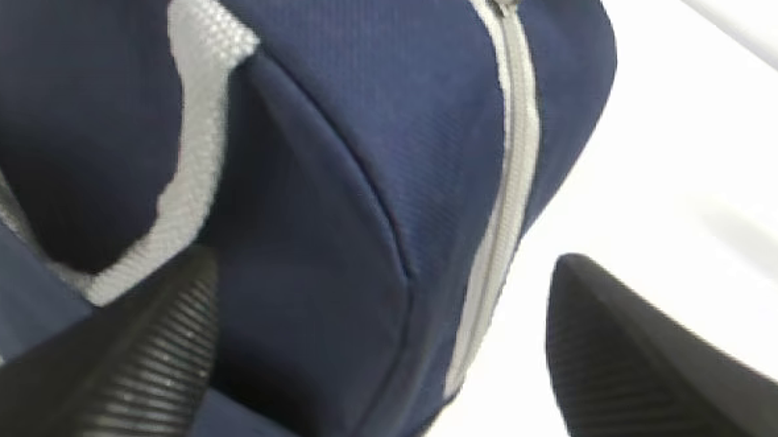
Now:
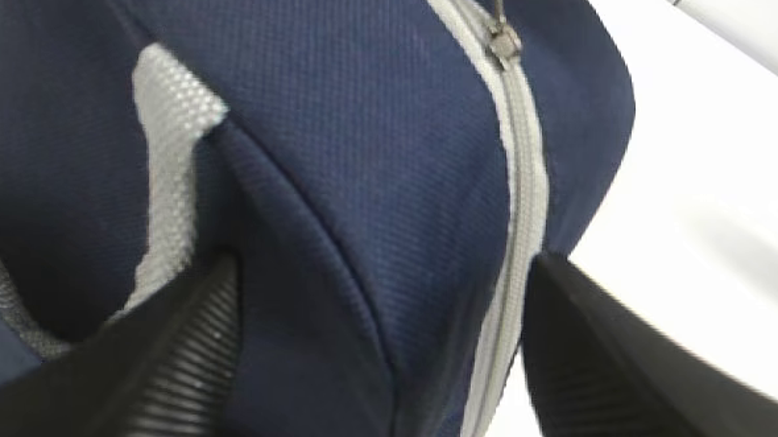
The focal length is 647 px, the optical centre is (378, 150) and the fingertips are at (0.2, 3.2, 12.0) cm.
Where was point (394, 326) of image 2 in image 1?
[410, 236]
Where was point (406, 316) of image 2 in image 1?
[419, 227]
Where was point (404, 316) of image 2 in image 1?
[418, 227]
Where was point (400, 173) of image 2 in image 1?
[413, 104]
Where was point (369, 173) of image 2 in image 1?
[387, 102]
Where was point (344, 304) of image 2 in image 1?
[365, 216]
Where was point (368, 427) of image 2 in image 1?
[382, 333]
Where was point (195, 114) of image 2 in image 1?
[230, 44]
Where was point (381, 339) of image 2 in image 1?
[398, 247]
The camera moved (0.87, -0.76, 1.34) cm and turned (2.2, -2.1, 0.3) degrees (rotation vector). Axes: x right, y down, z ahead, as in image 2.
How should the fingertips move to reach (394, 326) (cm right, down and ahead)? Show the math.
In image 1: (410, 236)
Lens distortion: small
With the camera's turn undone = (410, 236) rotated by (-2.2, 2.1, -0.3) degrees = (435, 261)
Parallax in y = 261 − 326 = -65 px
Pixels from centre = 261 − 150 = 111 px
Depth = (focal length × move down − pixels from centre × move ahead) / parallax = (647 × (-0.76) − 111 × 1.34) / (-65) = (-491.72 − 148.74) / (-65) = -640.46 / (-65) = 9.9 cm
Right of the camera = (x − centre x) × depth / focal length = (394 − 378) × 9.9 / 647 = 0.2 cm
Down from the camera = (y − centre y) × depth / focal length = (326 − 150) × 9.9 / 647 = 2.7 cm
Offset = (right, down, depth) − fingertips = (0.2, 2.7, 9.9) − (0.2, 3.2, 12.0) = (0.0, -0.5, -2.1) cm
Between the fingers? maybe
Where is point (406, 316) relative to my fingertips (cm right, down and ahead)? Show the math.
In image 1: (419, 227)
Lens distortion: small
With the camera's turn undone = (419, 227) rotated by (-2.2, 2.1, -0.3) degrees = (444, 252)
Parallax in y = 252 − 316 = -64 px
Pixels from centre = 252 − 150 = 102 px
Depth = (focal length × move down − pixels from centre × move ahead) / parallax = (647 × (-0.76) − 102 × 1.34) / (-64) = (-491.72 − 136.68) / (-64) = -628.4 / (-64) = 9.8 cm
Right of the camera = (x − centre x) × depth / focal length = (406 − 378) × 9.8 / 647 = 0.4 cm
Down from the camera = (y − centre y) × depth / focal length = (316 − 150) × 9.8 / 647 = 2.5 cm
Offset = (right, down, depth) − fingertips = (0.4, 2.5, 9.8) − (0.2, 3.2, 12.0) = (0.2, -0.7, -2.2) cm
Between the fingers? maybe
